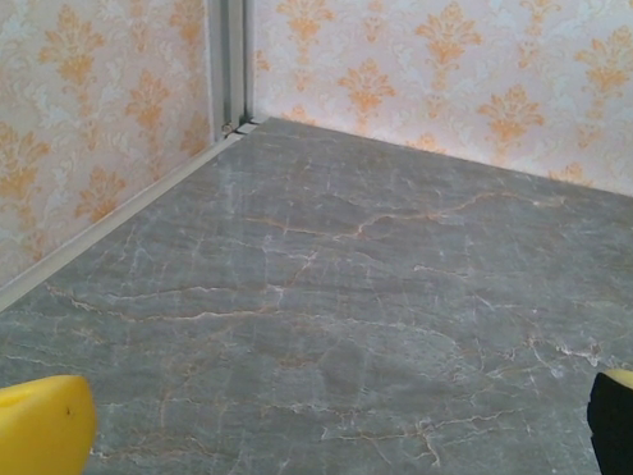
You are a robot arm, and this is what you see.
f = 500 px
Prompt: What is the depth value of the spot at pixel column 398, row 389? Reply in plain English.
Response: The camera is 24.2 cm from the spot at pixel column 398, row 389.

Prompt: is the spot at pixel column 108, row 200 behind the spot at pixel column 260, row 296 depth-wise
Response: yes

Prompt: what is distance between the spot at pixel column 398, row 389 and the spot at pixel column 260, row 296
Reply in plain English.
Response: ~9.4 cm

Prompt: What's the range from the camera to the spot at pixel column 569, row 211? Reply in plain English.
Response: Approximately 39.2 cm.

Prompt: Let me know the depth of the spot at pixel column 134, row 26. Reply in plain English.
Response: Roughly 40.0 cm.

